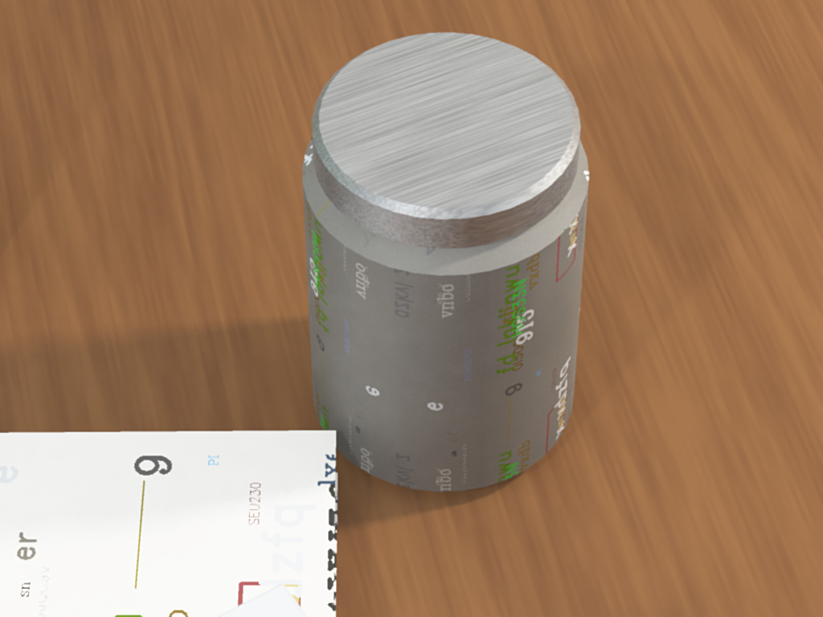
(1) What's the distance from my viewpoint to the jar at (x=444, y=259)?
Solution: 66.9 centimeters
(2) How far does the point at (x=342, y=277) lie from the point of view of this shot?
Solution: 68.7 centimeters
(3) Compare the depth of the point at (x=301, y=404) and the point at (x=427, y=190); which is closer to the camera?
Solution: the point at (x=427, y=190)
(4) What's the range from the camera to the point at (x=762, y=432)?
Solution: 76.0 centimeters
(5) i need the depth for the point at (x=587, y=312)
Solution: 79.3 centimeters
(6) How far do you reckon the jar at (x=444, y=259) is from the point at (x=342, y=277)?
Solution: 3.3 centimeters
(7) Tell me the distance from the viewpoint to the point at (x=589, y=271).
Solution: 80.4 centimeters
